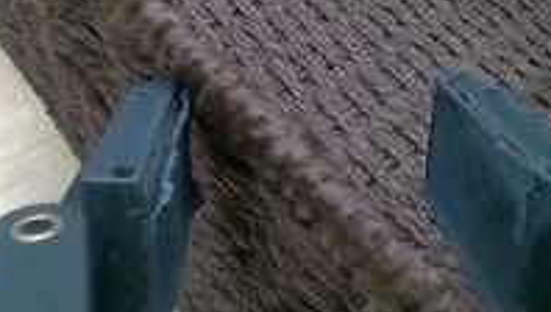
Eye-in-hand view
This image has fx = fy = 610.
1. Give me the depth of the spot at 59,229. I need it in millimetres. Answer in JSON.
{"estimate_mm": 67}
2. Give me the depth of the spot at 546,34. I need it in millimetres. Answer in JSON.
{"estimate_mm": 274}
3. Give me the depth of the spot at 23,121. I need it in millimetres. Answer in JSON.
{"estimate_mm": 226}
